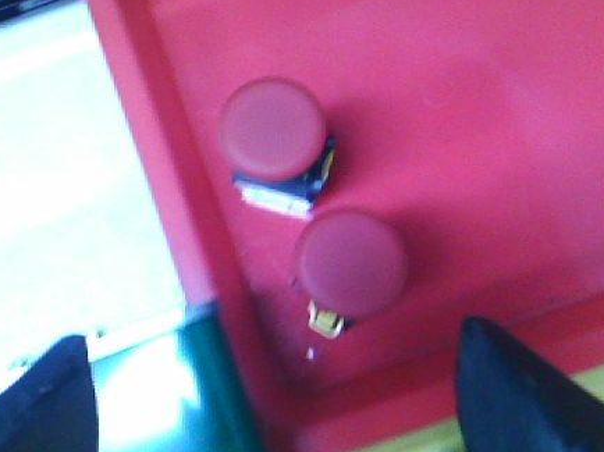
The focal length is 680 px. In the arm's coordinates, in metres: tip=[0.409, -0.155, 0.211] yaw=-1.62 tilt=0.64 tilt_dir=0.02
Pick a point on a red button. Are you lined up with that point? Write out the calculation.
Red button: pixel (274, 134)
Spot straight below the gripper: (307, 386)
Gap right in the picture ≈ -0.007 m
Gap up in the picture ≈ 0.084 m
Picture right, in the arm's axes = (cos(yaw), sin(yaw)) = (cos(-1.62), sin(-1.62)) = (-0.049, -0.999)
Picture up, in the arm's axes = (-sin(yaw), cos(yaw)) = (0.999, -0.049)
Move = gap right × picture right + gap up × picture up = -0.007 × (-0.049, -0.999) + 0.084 × (0.999, -0.049) = (0.084, 0.003) m
New position = tip + move = (0.409, -0.155) + (0.084, 0.003) = (0.493, -0.152) m
Length of the move = √(0.084² + 0.003²) = 0.084 m
Lined up (within 0.02 m)? 0.084 ≥ 0.02, so no
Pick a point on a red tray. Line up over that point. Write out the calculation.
Red tray: pixel (500, 36)
Spot straight below the gripper: (307, 386)
Gap right in the picture ≈ 0.094 m
Gap up in the picture ≈ 0.153 m
Picture right, in the arm's axes = (cos(yaw), sin(yaw)) = (cos(-1.62), sin(-1.62)) = (-0.049, -0.999)
Picture up, in the arm's axes = (-sin(yaw), cos(yaw)) = (0.999, -0.049)
Move = gap right × picture right + gap up × picture up = 0.094 × (-0.049, -0.999) + 0.153 × (0.999, -0.049) = (0.148, -0.101) m
New position = tip + move = (0.409, -0.155) + (0.148, -0.101) = (0.557, -0.256) m
Length of the move = √(0.148² + (-0.101)²) = 0.179 m
Lined up already (within 0.02 m)? 0.179 ≥ 0.02, so no
